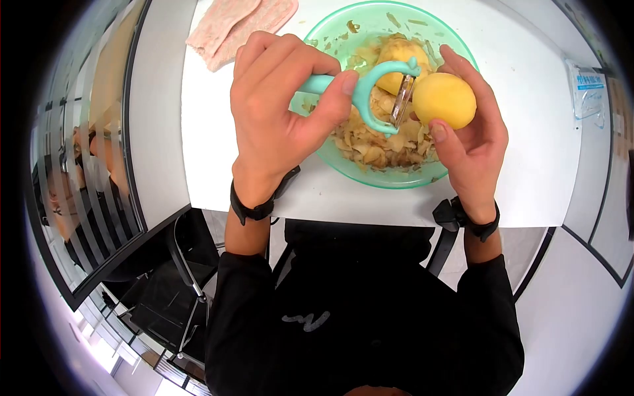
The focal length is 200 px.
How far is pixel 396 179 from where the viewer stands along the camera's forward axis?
22.6cm

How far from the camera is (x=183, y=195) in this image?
0.32 m

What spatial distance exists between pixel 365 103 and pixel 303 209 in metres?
0.23

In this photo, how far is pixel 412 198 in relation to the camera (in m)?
0.31

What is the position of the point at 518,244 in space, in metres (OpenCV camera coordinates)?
(1.474, 0.387, 1.059)

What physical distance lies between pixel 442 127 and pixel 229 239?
1.078 ft

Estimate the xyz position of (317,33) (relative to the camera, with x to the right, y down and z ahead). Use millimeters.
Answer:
(-17, -177, 167)

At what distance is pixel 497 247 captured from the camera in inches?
10.30

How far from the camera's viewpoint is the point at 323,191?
31.8 centimetres

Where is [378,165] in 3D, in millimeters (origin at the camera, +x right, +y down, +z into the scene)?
(55, -37, 241)

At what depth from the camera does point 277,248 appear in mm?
1213

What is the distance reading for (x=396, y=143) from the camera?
23.7 cm

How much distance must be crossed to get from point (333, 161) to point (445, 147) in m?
0.13

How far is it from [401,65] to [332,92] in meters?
0.05

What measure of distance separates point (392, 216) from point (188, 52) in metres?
0.49

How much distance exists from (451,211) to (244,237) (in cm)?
30.4

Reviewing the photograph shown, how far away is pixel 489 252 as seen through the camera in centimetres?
25.6

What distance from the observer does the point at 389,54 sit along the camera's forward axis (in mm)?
189
